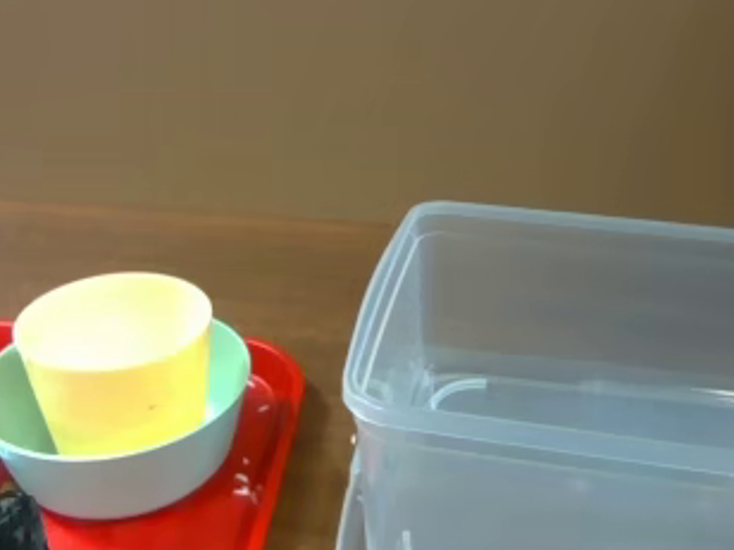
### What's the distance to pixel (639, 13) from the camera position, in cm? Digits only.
51.8

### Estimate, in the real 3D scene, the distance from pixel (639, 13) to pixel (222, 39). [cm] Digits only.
29.9

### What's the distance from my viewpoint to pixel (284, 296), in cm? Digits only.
52.2

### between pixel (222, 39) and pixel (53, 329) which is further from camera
pixel (222, 39)

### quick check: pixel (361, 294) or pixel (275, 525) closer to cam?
pixel (275, 525)

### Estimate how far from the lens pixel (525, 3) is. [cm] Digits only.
52.7

